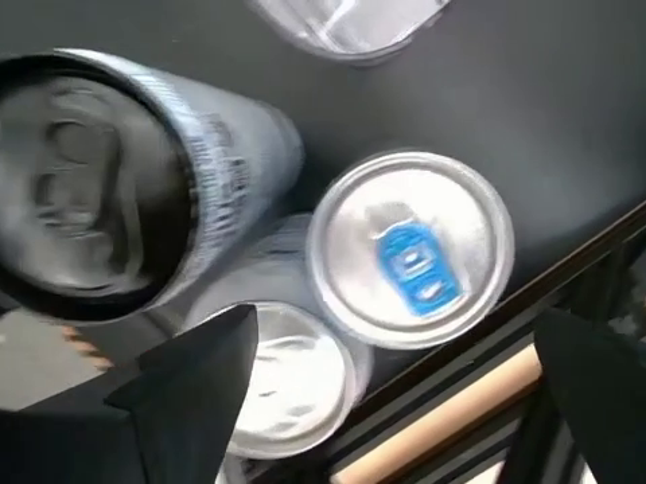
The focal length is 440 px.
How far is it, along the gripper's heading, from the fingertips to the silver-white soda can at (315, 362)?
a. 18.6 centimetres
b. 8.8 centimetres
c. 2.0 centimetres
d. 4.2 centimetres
c.
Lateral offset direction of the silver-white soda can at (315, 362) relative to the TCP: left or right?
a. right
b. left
b.
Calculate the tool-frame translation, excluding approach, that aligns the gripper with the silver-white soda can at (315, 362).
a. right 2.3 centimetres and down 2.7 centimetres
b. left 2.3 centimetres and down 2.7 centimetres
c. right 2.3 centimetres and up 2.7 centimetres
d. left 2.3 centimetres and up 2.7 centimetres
b.
